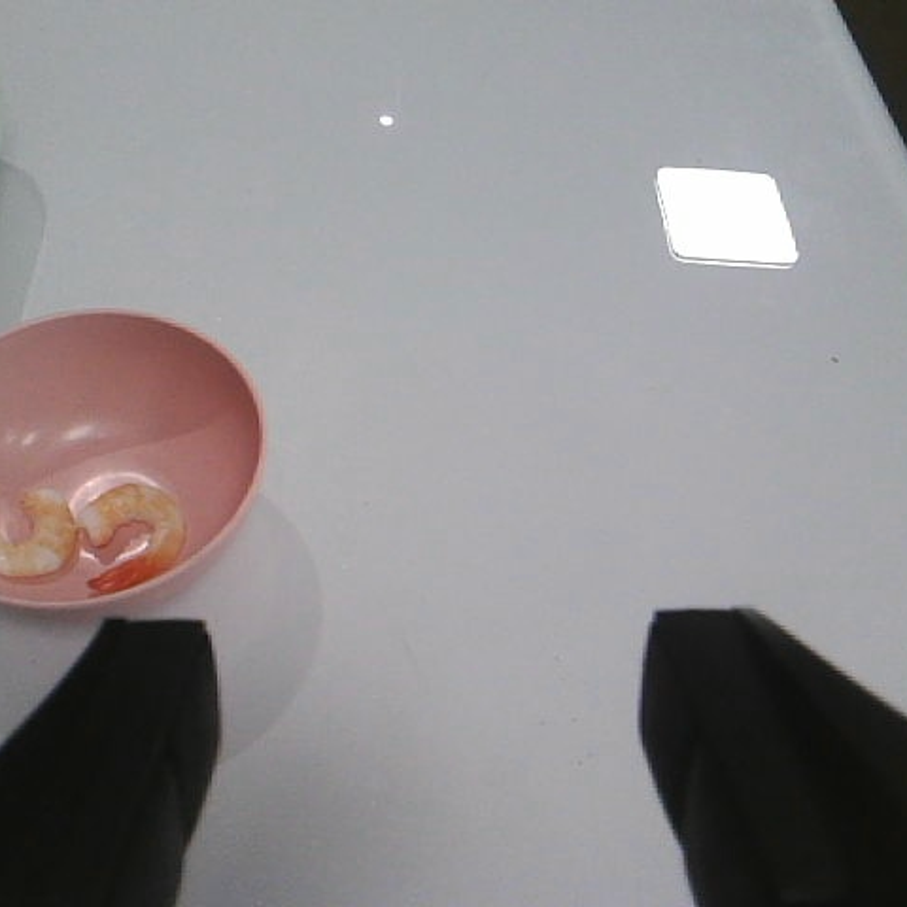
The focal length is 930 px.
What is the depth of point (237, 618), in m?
0.382
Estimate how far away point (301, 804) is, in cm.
34.6
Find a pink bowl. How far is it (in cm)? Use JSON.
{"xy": [80, 405], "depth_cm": 39.9}
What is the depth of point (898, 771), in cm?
7.9
